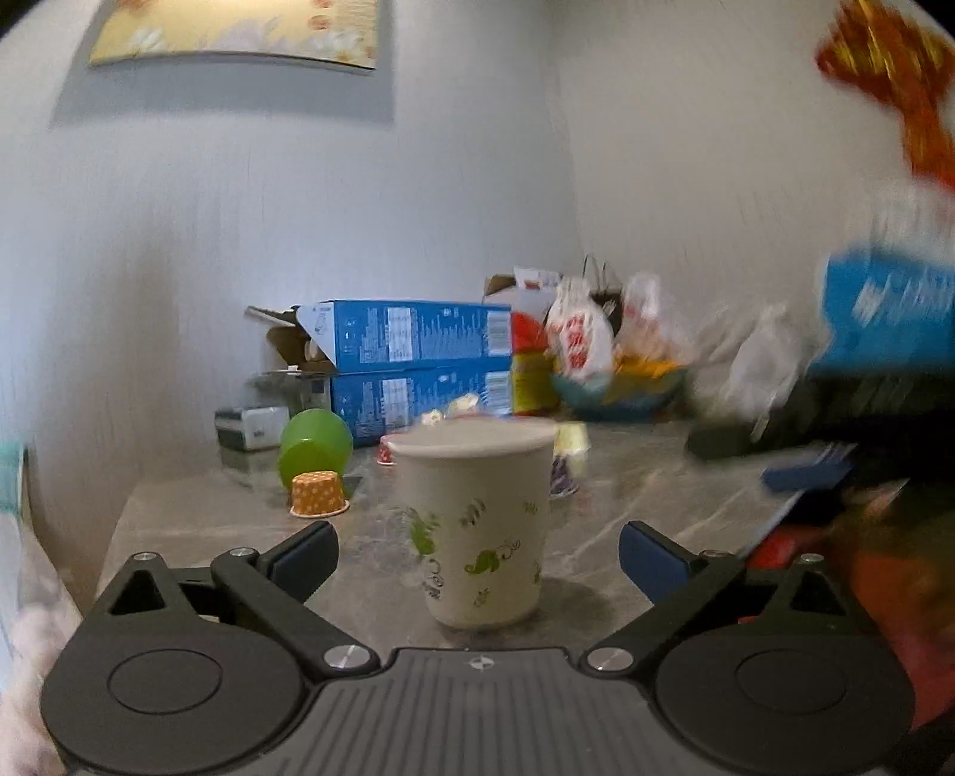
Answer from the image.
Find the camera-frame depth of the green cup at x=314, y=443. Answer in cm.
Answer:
36.1 centimeters
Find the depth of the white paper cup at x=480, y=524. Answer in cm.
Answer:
16.2 centimeters
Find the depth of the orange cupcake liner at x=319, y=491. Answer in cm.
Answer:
32.8 centimeters
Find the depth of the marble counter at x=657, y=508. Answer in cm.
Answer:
30.2 centimeters
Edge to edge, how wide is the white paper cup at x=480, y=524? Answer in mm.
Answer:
56 millimeters
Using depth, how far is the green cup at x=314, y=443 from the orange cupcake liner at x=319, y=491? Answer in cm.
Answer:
5.1 centimeters
